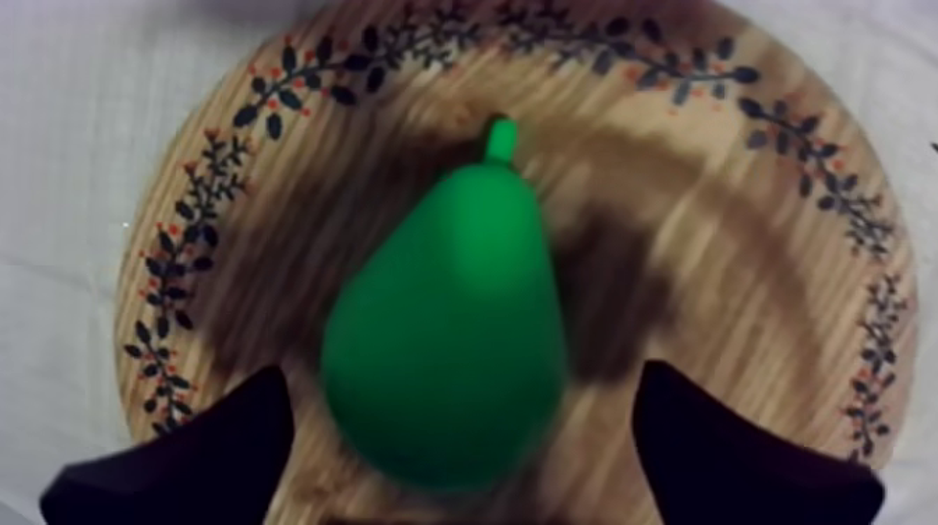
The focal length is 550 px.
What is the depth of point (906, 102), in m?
0.147
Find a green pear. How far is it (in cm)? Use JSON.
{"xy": [454, 331], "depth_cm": 11.7}
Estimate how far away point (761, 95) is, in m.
0.140
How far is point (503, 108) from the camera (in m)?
0.146
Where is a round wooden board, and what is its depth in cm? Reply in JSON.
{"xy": [727, 210], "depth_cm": 15.3}
